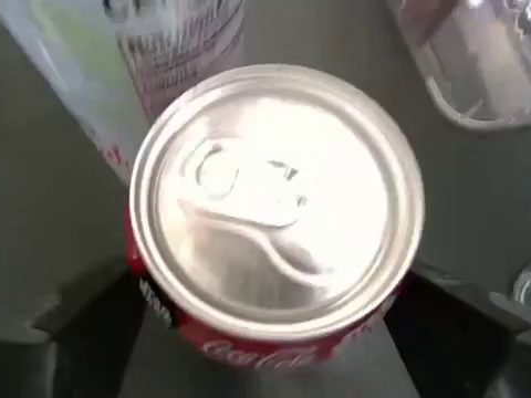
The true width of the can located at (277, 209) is 5.5 centimeters.
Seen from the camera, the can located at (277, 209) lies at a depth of 6.9 centimeters.
